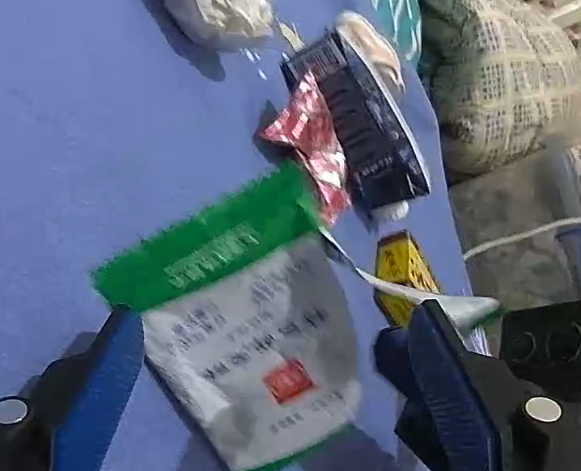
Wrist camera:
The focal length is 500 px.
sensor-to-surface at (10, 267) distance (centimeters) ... 11.0
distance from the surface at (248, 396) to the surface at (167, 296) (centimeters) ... 3.8
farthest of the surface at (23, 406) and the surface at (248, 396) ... surface at (248, 396)
